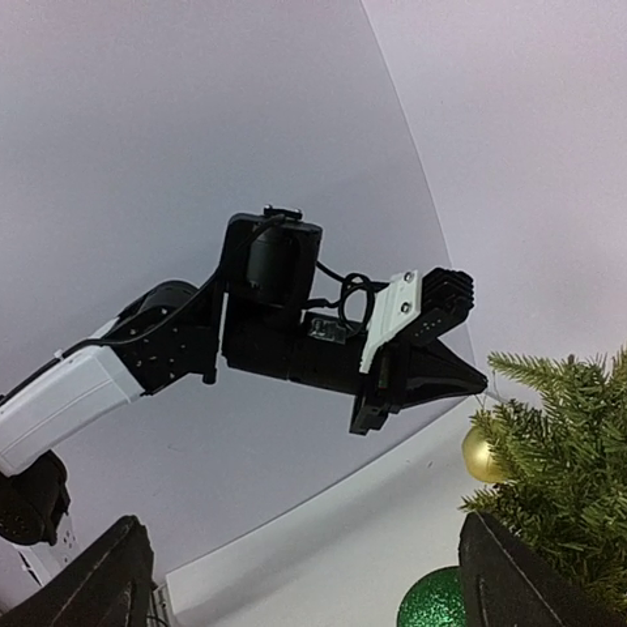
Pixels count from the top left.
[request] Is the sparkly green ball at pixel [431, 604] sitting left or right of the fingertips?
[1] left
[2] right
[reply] [2] right
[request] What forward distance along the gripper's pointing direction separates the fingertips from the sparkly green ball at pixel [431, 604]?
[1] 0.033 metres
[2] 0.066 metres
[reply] [2] 0.066 metres
